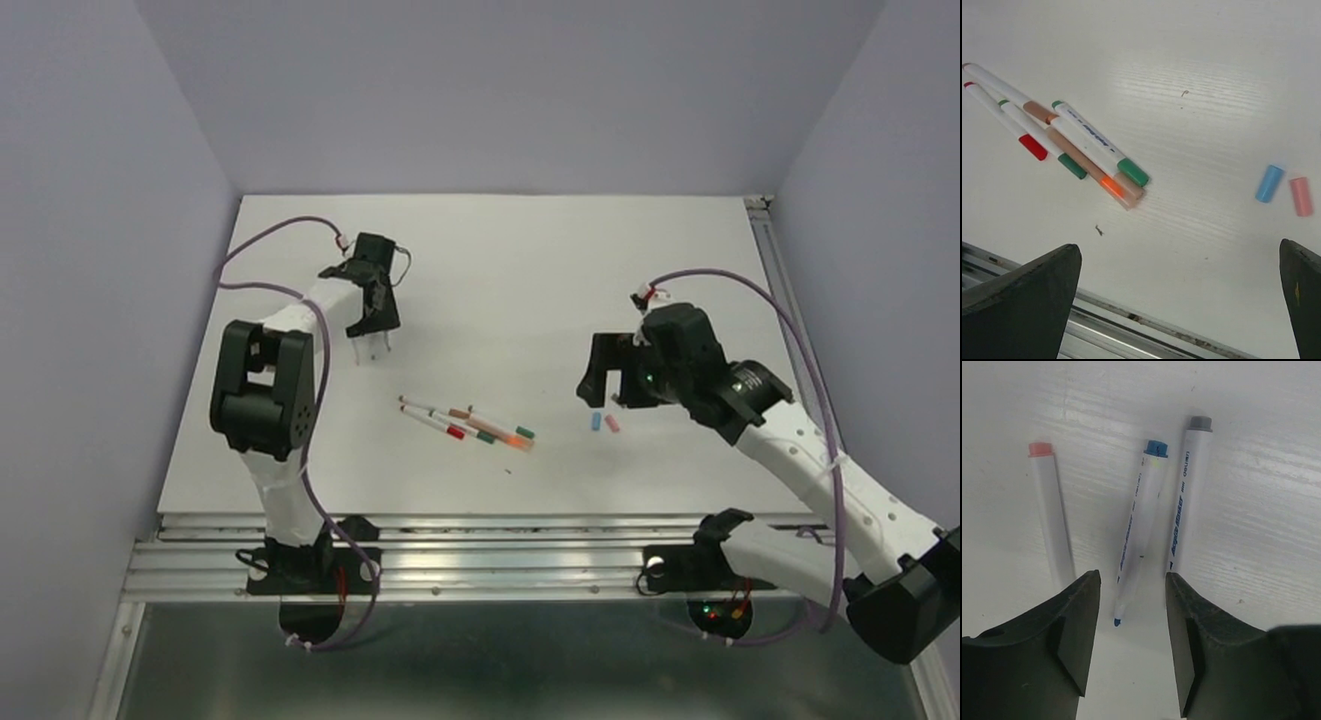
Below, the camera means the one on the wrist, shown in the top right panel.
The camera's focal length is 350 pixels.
forward distance from the fingertips along the gripper's axis to the orange cap at (1116, 187)	5.6 inches
the red cap at (1032, 148) depth along approach from the gripper tips	7.7 inches
the red cap at (1032, 148) lateral side relative to the gripper	left
the orange cap at (1116, 187) left/right from fingers	2.5 inches to the left
